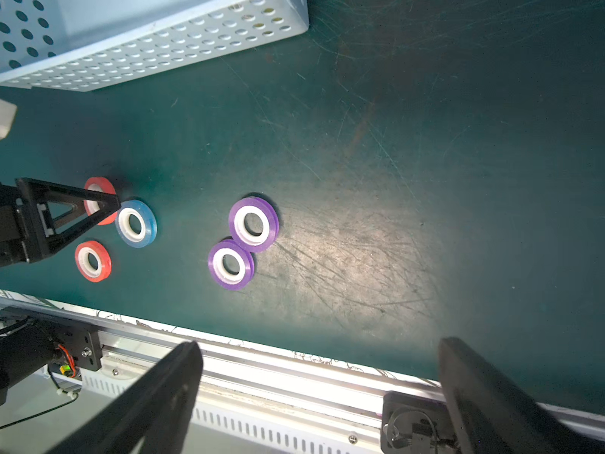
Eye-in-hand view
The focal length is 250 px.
Is the purple tape roll seen at column 253, row 243 on the gripper's right or left side? left
